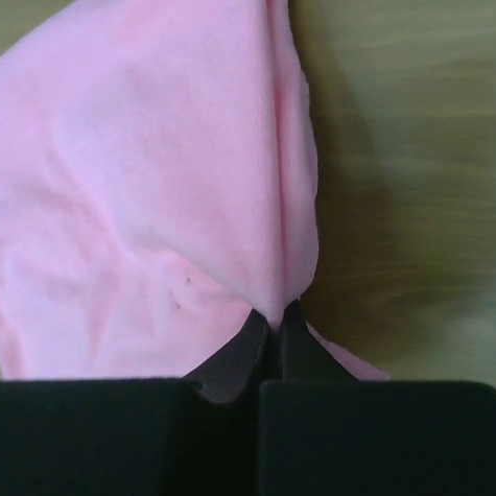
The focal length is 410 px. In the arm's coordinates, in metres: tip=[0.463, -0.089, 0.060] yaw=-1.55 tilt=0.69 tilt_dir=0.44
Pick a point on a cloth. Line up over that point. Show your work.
Cloth: pixel (138, 172)
Going straight down, the gripper lands at: (312, 274)
Error right in the image ≈ -0.074 m
Error up in the image ≈ 0.047 m
Image right, in the arm's axes = (cos(yaw), sin(yaw)) = (cos(-1.55), sin(-1.55)) = (0.021, -1.000)
Image up, in the arm's axes = (-sin(yaw), cos(yaw)) = (1.000, 0.021)
Move = error right × image right + error up × image up = -0.074 × (0.021, -1.000) + 0.047 × (1.000, 0.021) = (0.045, 0.075) m
Target = tip + move = (0.463, -0.089) + (0.045, 0.075) = (0.508, -0.014) m
Distance to move = √(0.045² + 0.075²) = 0.087 m
Lined up already (within 0.02 m)? 0.087 ≥ 0.02, so no
